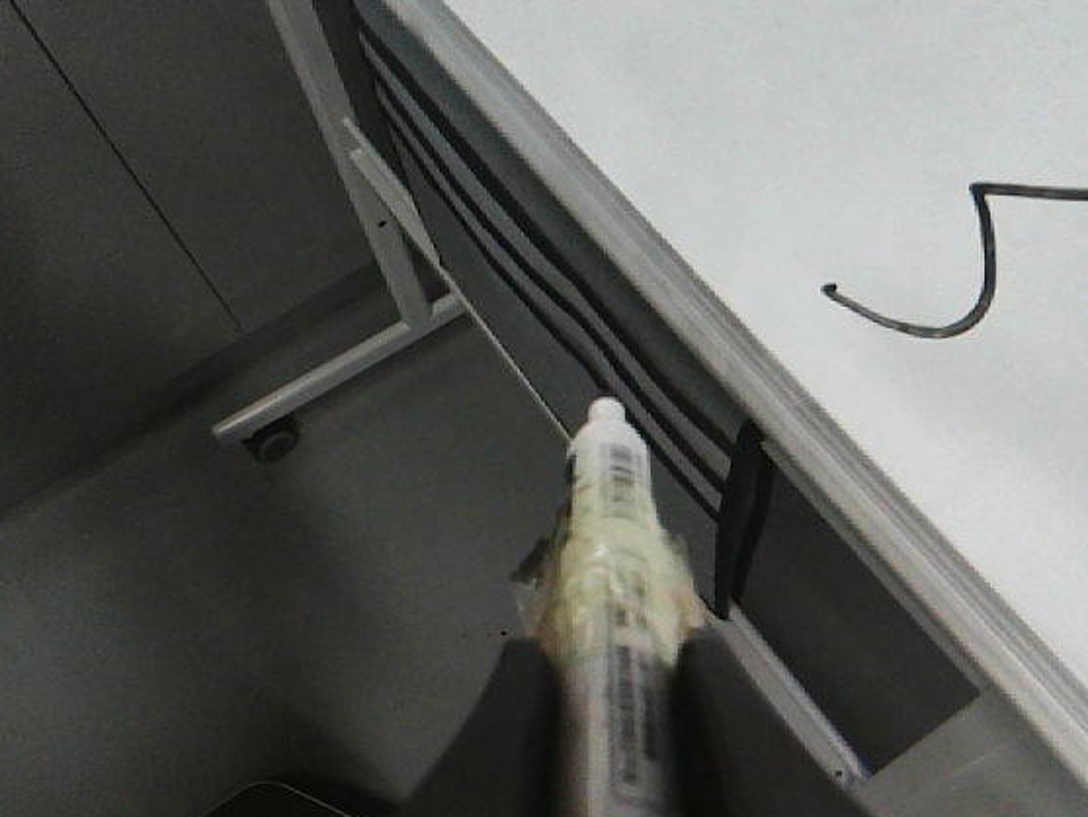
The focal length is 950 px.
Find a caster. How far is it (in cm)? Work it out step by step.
Pixel: (278, 438)
Edge pixels: (253, 455), (298, 424)
Apparent span = √((298 − 253)² + (455 − 424)²) = 55 px
Actual span ≈ 6.7 cm
Distance = focal length × actual span ÷ apparent span = 950 × 6.7 ÷ 55 = 115.7 cm
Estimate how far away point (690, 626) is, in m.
0.13
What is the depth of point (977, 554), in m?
0.27
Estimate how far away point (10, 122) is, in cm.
80.7
